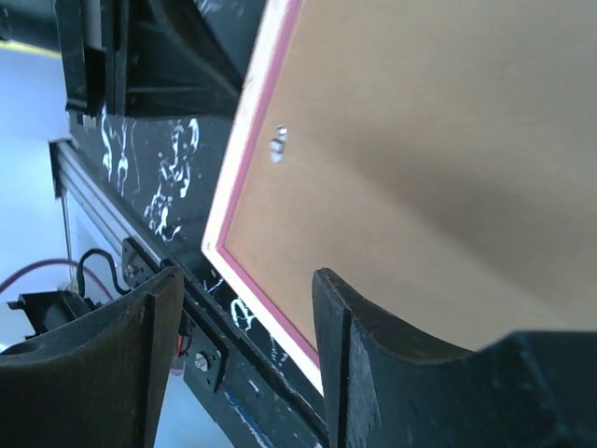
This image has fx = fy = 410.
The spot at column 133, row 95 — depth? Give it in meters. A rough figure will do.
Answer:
0.22
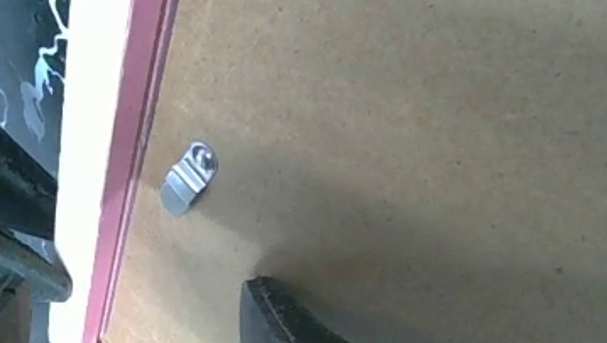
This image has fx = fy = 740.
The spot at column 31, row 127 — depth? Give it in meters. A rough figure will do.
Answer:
0.21
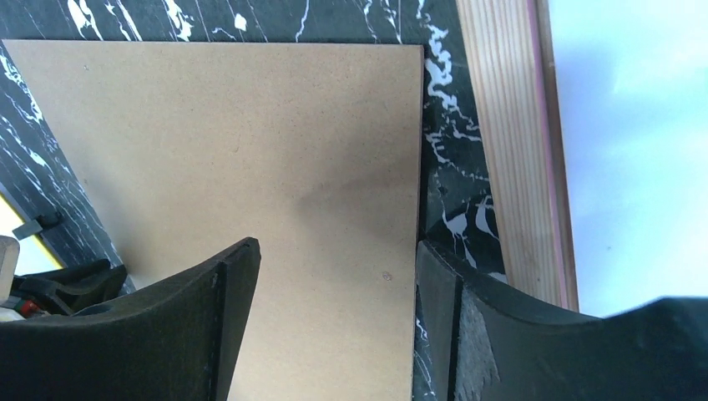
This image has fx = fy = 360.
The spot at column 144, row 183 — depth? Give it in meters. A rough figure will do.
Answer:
0.25
